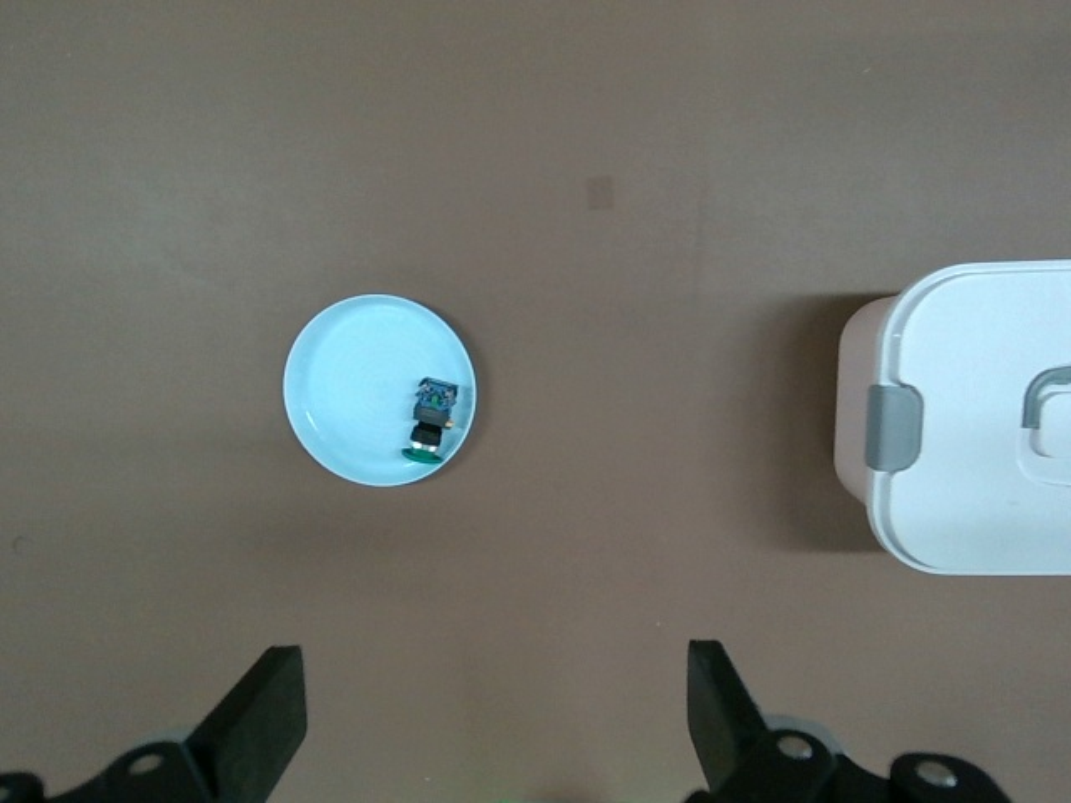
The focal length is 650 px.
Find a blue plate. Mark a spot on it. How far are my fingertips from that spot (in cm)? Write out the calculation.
Where the fingertips would meet: at (500, 653), depth ~ 16.4 cm
Blue plate: at (362, 355), depth ~ 62.8 cm
Ahead = object depth - fingertip depth = 62.8 - 16.4 = 46.4 cm
Right of the fingertips ~ -16.2 cm
Down from the fingertips ~ -11.4 cm
Total distance = sqrt(ahead**2 + right**2 + down**2) = sqrt(46.4**2 + (-16.2)**2 + (-11.4)**2) = 50.5 cm
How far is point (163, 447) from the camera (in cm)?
65.0
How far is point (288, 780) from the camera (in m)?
0.70
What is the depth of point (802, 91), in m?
0.59
